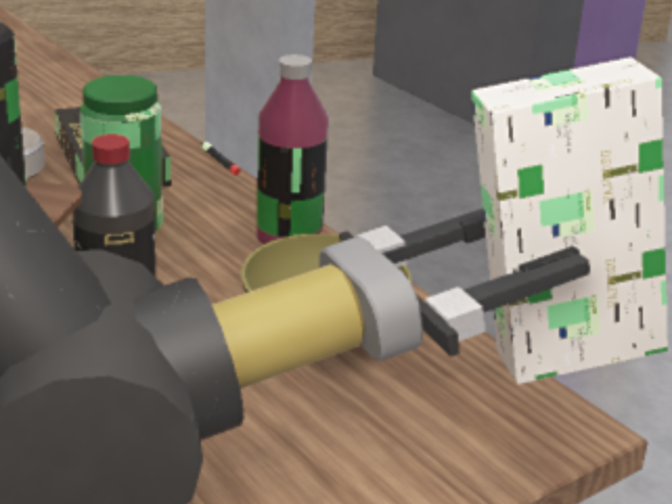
1. What distance separates the box near [583, 197] from the camera in cm? Reply in plain English.
From the viewpoint of this photo, the box near [583, 197] is 62 cm away.
2. Where along the depth axis is the bottle near [292, 155], counting from the camera in cm? Reply in plain English.
The distance between the lens and the bottle near [292, 155] is 102 cm.
3. Work out how far the point at [333, 387] is from the camera's viewpoint. Measure in cm. Reply in plain English.
The distance from the camera to the point at [333, 387] is 88 cm.
4. Need depth of the point at [178, 465] from the camera. Measure in cm. Reply in plain English.
The distance between the camera and the point at [178, 465] comes out to 52 cm.
